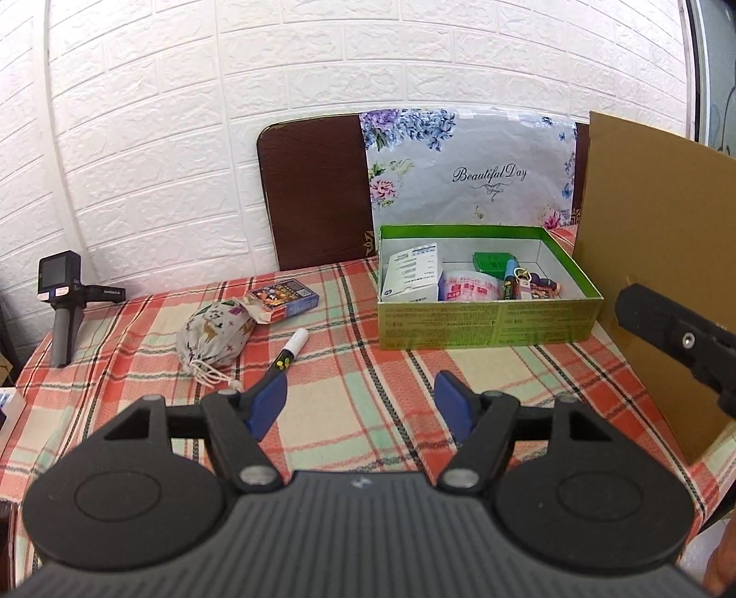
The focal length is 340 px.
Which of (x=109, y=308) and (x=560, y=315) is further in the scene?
(x=109, y=308)

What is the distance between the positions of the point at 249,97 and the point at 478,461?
54.0cm

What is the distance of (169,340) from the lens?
418mm

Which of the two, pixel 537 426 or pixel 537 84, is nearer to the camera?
pixel 537 426

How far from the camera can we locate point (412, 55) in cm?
45.4

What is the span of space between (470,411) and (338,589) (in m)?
0.074

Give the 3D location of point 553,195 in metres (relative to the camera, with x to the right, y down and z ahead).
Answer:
(0.408, -0.214, 0.615)

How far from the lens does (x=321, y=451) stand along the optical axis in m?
0.279

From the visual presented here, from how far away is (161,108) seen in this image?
1.337 ft

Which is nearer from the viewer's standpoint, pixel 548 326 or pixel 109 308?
pixel 548 326

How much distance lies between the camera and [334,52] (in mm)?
430

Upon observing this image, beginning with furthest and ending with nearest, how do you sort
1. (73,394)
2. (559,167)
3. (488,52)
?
1. (559,167)
2. (488,52)
3. (73,394)

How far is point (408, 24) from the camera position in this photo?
0.422 metres

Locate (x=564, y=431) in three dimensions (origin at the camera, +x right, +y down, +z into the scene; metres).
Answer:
(0.050, 0.032, 0.068)

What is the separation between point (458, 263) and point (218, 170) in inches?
16.13

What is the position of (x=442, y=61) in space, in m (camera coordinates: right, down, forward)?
(0.142, -0.398, 0.466)

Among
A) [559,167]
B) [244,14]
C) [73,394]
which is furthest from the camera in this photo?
[559,167]

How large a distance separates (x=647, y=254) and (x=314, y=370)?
15.60 inches

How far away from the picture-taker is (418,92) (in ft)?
1.607

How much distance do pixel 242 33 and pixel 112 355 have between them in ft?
1.643

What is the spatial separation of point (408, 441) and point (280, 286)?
10.83 inches

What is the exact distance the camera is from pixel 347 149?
1.634ft

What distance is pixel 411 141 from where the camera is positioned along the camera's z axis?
1.667 feet
